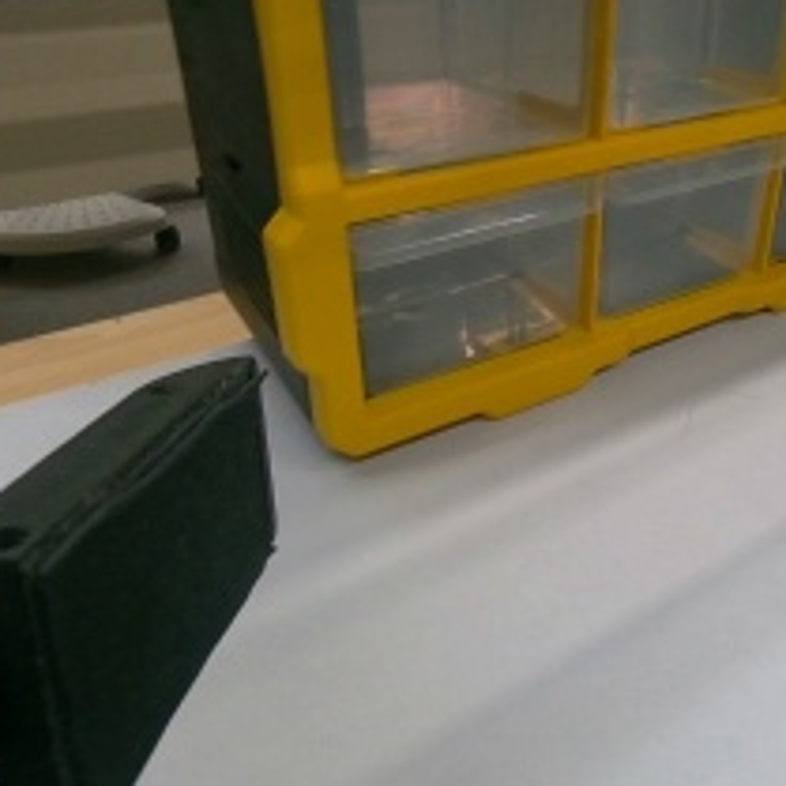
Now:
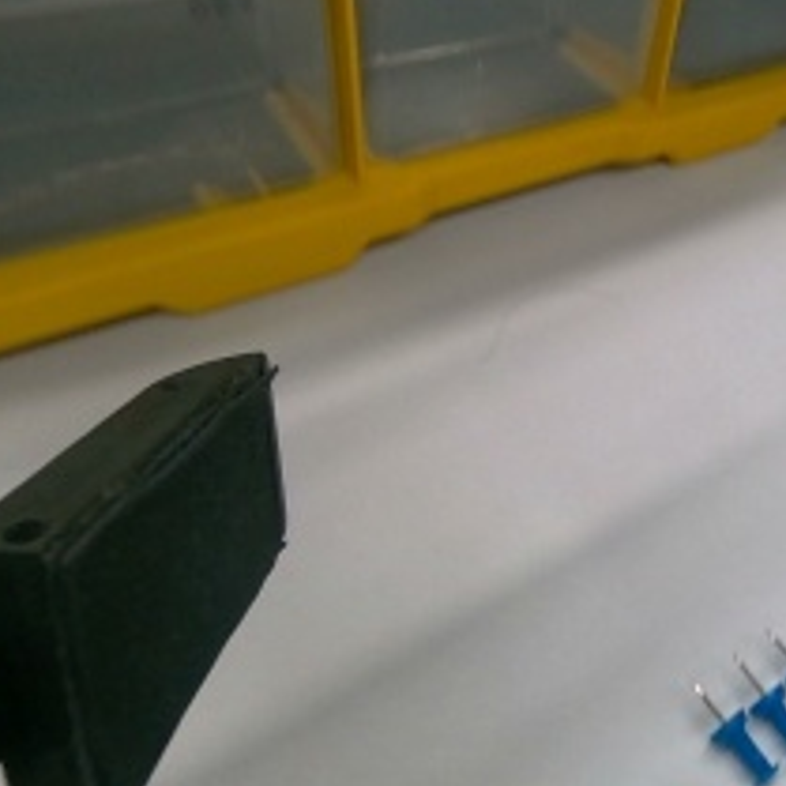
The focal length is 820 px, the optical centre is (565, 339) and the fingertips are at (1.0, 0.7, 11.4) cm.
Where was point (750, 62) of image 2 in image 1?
out of view
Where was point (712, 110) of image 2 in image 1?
out of view
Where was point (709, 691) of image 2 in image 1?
out of view
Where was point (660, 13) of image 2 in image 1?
[761, 216]
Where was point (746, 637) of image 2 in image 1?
out of view
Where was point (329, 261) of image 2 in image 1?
[573, 383]
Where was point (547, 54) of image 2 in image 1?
[679, 245]
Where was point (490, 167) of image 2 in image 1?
[664, 320]
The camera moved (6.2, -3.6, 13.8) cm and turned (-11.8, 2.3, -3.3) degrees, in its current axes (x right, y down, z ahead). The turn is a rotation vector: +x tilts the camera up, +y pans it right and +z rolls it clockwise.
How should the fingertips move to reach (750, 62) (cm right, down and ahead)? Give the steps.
Match in image 1: out of view, so can't triangulate
Depth ≈ 33.7 cm
Right of the camera ≈ 7.7 cm
Down from the camera ≈ -11.5 cm
From the fingertips = (right, down, depth) − fingertips = (7.7, -11.5, 33.7) − (1.0, 0.7, 11.4) = (6.7, -12.2, 22.3) cm
Between the fingers? no
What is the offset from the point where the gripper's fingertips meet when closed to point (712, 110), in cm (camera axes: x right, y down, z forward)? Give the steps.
Match in image 1: out of view, so can't triangulate
Depth ≈ 31.9 cm
Right of the camera = (x − centre x) × depth ÷ focal length = (712 − 565) × 31.9 ÷ 820 = 5.7 cm
Down from the camera = (y − centre y) × depth ÷ focal length = (110 − 339) × 31.9 ÷ 820 = -8.9 cm
From the fingertips = (right, down, depth) − fingertips = (5.7, -8.9, 31.9) − (1.0, 0.7, 11.4) = (4.7, -9.6, 20.5) cm
Between the fingers? no
